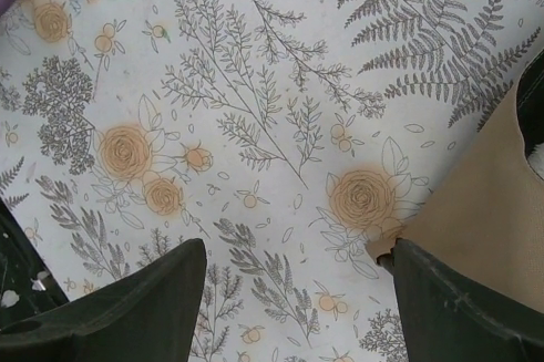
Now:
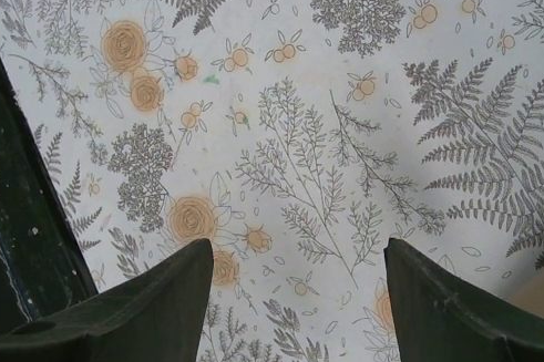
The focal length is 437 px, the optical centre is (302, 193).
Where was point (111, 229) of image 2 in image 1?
[38, 179]
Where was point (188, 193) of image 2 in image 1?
[116, 122]
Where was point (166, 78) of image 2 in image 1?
[71, 1]
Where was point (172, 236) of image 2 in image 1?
[106, 173]
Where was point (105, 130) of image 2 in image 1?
[13, 70]
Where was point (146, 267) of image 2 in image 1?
[84, 212]
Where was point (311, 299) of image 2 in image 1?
[263, 210]
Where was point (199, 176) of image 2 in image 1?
[125, 102]
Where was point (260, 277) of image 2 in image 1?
[206, 197]
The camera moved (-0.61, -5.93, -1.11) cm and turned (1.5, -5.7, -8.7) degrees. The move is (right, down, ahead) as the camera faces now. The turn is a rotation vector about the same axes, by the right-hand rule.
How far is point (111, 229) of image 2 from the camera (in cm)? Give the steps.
Match in image 1: (38, 179)
Lens distortion: small
Corrected for the turn = (38, 179) rotated by (-1.5, 5.7, 8.7) degrees = (98, 156)
Shift in y = 156 - 229 = -73 px
Pixels from centre = 156 - 193 = -37 px
Depth = (focal length × move down - pixels from centre × move ahead) / shift = (437 × (-5.93) - (-37) × (-1.11)) / (-73) = (-2591.41 - 41.07) / (-73) = -2632.48 / (-73) = 36.1 cm
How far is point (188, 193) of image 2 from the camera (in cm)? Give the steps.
Match in image 1: (116, 122)
Lens distortion: small
Corrected for the turn = (116, 122) rotated by (-1.5, 5.7, 8.7) degrees = (177, 113)
Shift in y = 113 - 193 = -80 px
Pixels from centre = 113 - 193 = -80 px
Depth = (focal length × move down - pixels from centre × move ahead) / shift = (437 × (-5.93) - (-80) × (-1.11)) / (-80) = (-2591.41 - 88.8) / (-80) = -2680.21 / (-80) = 33.5 cm
